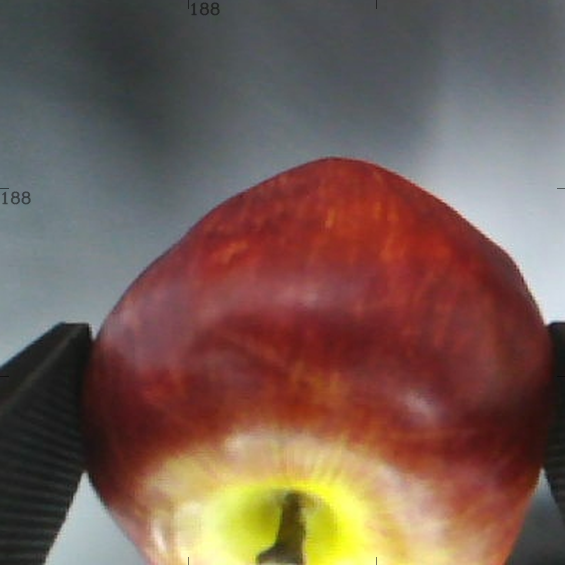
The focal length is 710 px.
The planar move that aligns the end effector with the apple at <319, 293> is 0.1 cm left and 2.5 cm up.
